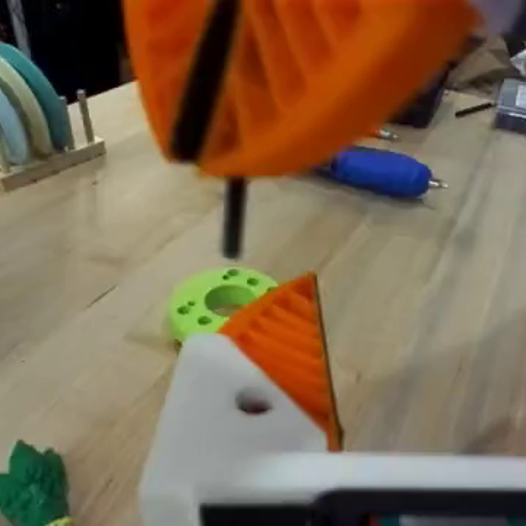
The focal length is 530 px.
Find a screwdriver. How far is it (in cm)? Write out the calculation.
Position in the image: (385, 173)
Edge pixels: (377, 193), (388, 151)
Span in the image = √((388 − 377)² + (193 − 151)²) = 43 px
Real span ≈ 4.8 cm
Depth = focal length × real span / span in the image = 530 × 4.8 / 43 = 59.2 cm
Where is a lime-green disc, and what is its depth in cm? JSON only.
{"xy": [216, 291], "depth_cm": 41.2}
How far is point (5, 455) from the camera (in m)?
0.304
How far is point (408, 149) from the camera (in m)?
0.715
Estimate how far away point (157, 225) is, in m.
0.510
